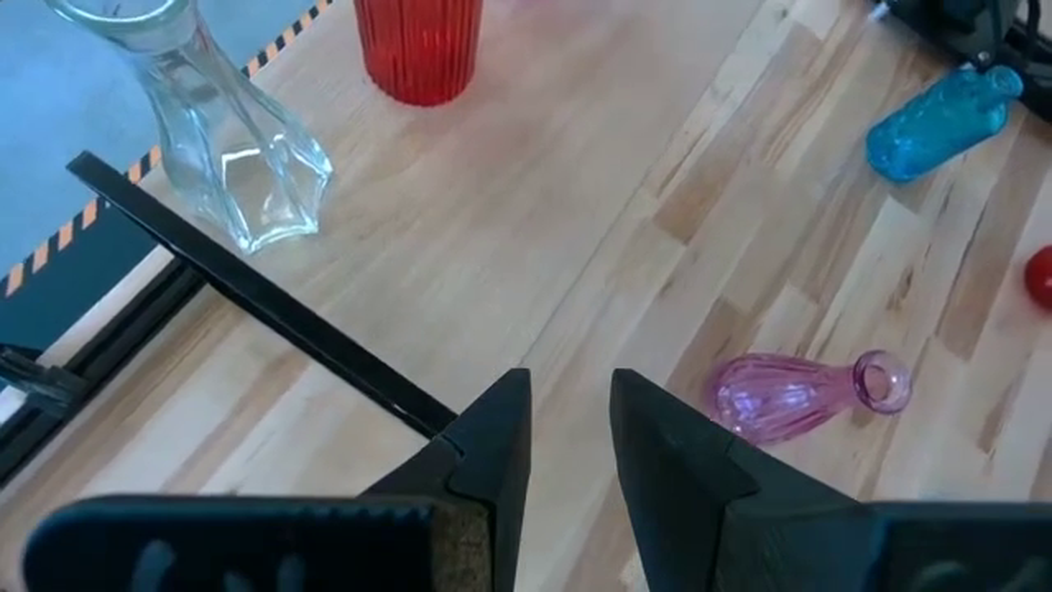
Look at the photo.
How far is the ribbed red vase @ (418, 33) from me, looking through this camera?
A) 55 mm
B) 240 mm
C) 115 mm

B)

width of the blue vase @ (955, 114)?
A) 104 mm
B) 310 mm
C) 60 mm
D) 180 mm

C)

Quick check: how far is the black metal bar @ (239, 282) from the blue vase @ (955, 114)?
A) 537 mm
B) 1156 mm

A)

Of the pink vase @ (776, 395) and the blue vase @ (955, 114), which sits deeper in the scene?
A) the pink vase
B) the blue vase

B)

